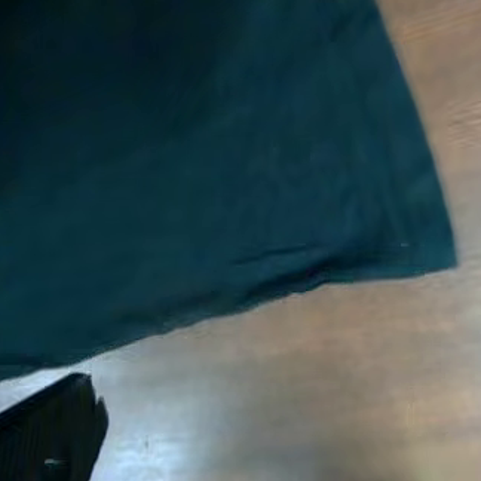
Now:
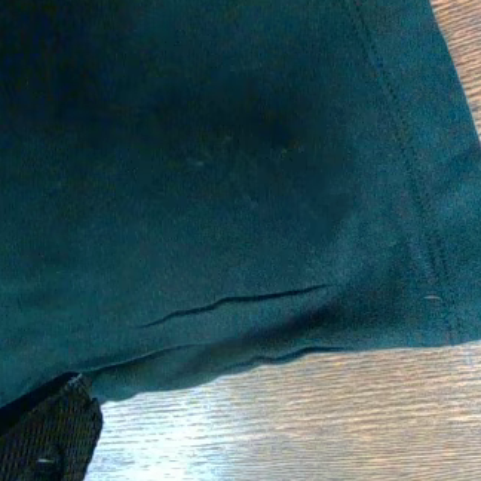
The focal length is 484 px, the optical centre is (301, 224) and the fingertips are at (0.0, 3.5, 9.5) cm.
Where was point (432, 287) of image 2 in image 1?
[404, 239]
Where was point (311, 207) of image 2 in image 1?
[328, 192]
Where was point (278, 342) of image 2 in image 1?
[303, 278]
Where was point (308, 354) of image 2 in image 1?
[323, 285]
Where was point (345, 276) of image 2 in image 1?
[349, 235]
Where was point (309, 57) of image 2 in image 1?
[330, 100]
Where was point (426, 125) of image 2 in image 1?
[401, 140]
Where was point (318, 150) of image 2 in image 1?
[334, 157]
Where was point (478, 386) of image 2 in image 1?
[433, 305]
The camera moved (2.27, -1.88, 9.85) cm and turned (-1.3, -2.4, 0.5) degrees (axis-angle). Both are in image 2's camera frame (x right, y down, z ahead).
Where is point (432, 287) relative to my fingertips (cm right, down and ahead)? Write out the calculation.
Same point in image 1: (404, 239)
Lens distortion: small
Corrected for the turn = (404, 239) rotated by (1.3, 2.4, -0.5) degrees = (425, 227)
Disparity in y = 227 - 287 = -60 px
Pixels from centre = 227 - 224 = 3 px
Depth = (focal length × move down - pixels from centre × move ahead) / disparity = (484 × (-1.88) - 3 × 9.85) / (-60) = (-909.92 - 29.55) / (-60) = -939.47 / (-60) = 15.7 cm
Right of the camera = (x - centre x) × depth / focal length = (432 - 301) × 15.7 / 484 = 4.2 cm
Down from the camera = (y - centre y) × depth / focal length = (287 - 224) × 15.7 / 484 = 2.0 cm
Offset = (right, down, depth) - fingertips = (4.2, 2.0, 15.7) - (0.0, 3.5, 9.5) = (4.2, -1.5, 6.2) cm
Between the fingers? no
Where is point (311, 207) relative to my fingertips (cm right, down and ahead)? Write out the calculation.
Same point in image 1: (328, 192)
Lens distortion: small
Corrected for the turn = (328, 192) rotated by (1.3, 2.4, -0.5) degrees = (348, 181)
Disparity in x = 348 - 311 = 37 px
Pixels from centre = 348 - 301 = 47 px
Depth = (focal length × move right - pixels from centre × move ahead) / disparity = (484 × 2.27 - 47 × 9.85) / 37 = (1098.68 - 462.95) / 37 = 635.73 / 37 = 17.2 cm
Right of the camera = (x - centre x) × depth / focal length = (311 - 301) × 17.2 / 484 = 0.4 cm
Down from the camera = (y - centre y) × depth / focal length = (207 - 224) × 17.2 / 484 = -0.6 cm
Offset = (right, down, depth) - fingertips = (0.4, -0.6, 17.2) - (0.0, 3.5, 9.5) = (0.4, -4.1, 7.7) cm
Between the fingers? no
